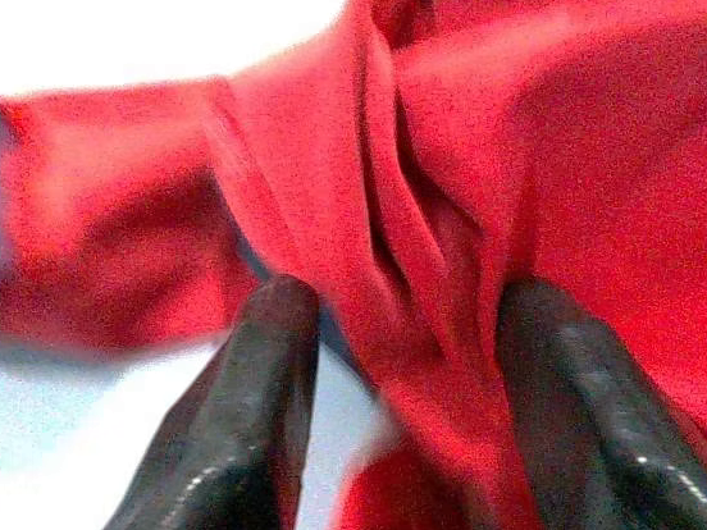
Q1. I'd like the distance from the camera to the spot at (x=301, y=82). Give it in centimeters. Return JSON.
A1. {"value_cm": 8.9}

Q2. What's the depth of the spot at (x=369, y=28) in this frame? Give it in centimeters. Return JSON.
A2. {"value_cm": 8.5}

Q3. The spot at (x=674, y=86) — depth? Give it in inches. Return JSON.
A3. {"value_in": 3.4}

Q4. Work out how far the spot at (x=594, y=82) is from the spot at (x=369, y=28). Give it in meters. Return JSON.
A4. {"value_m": 0.038}

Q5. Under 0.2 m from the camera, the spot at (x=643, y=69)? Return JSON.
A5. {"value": true}

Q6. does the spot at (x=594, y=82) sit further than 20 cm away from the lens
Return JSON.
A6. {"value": false}

